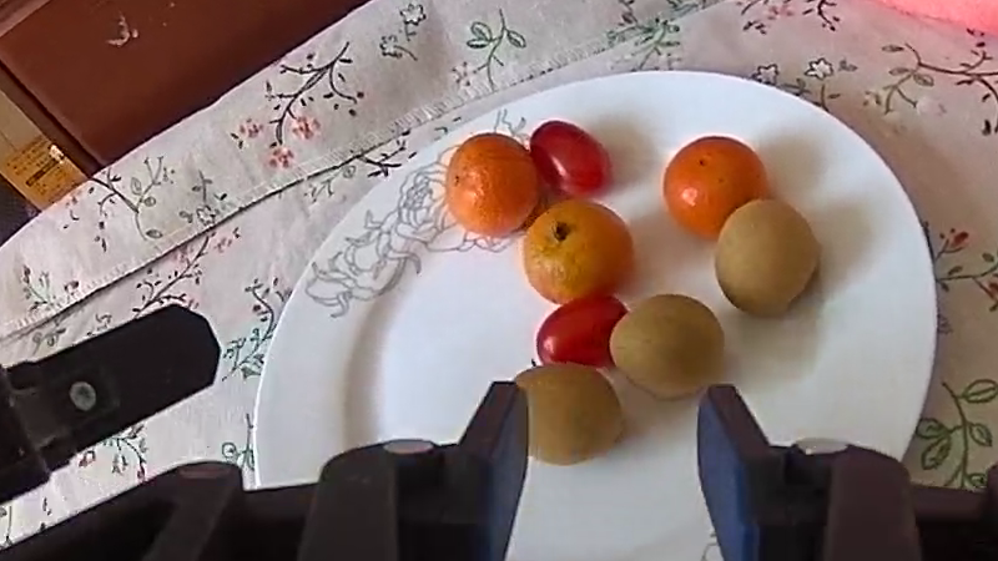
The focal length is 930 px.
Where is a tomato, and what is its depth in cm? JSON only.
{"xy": [578, 330], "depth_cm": 24.8}
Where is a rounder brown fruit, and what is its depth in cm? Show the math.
Pixel: (570, 404)
Edge pixels: (561, 364), (582, 462)
Size in pixels = sqrt((582 - 561)^2 + (462 - 364)^2) = 100 px
True size: about 2.5 cm
Distance = focal length * true size / size in pixels = 930 * 2.5 / 100 = 23.2 cm
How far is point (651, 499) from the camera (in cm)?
22.3
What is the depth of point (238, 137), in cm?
35.9
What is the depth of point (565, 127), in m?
0.297
